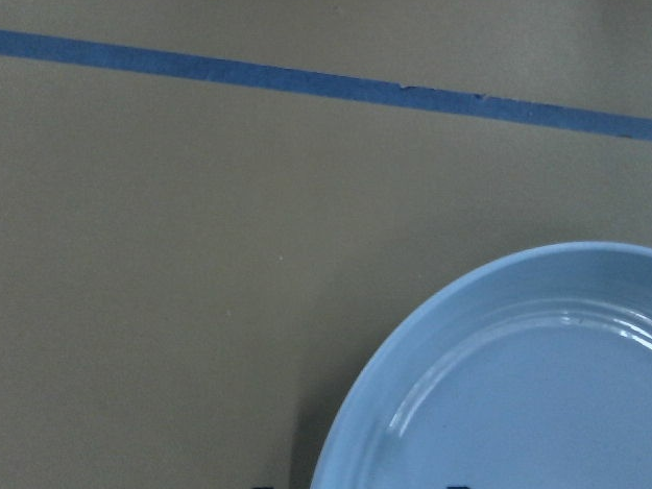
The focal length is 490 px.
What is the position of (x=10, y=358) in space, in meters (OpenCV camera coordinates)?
(-0.104, 0.038, 0.159)

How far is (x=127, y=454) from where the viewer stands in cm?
15.9

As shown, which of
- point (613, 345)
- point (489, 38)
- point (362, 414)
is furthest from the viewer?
point (489, 38)

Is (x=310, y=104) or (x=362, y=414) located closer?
(x=362, y=414)

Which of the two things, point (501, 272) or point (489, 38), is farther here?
point (489, 38)

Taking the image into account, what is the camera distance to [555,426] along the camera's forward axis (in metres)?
0.170

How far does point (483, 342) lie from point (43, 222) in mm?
159

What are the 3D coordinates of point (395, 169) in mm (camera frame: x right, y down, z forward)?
(27, -29, 186)

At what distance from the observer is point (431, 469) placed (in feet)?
0.531

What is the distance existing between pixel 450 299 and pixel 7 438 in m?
0.151

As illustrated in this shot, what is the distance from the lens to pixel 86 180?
0.562 feet

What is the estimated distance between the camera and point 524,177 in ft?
0.632

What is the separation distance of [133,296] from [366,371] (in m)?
0.084

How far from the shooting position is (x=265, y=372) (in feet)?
0.553

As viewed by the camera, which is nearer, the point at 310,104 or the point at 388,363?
the point at 388,363

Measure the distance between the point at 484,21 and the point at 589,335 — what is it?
5.19 inches

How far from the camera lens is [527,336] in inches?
6.82

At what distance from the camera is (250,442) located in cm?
16.4

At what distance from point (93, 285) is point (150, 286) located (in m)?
0.019

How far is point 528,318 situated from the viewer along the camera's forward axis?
17.3 cm

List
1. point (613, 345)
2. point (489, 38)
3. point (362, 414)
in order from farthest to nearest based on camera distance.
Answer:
point (489, 38), point (613, 345), point (362, 414)

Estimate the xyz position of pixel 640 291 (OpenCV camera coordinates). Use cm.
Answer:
(11.2, 1.7, 17.3)

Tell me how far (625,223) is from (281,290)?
0.140 m
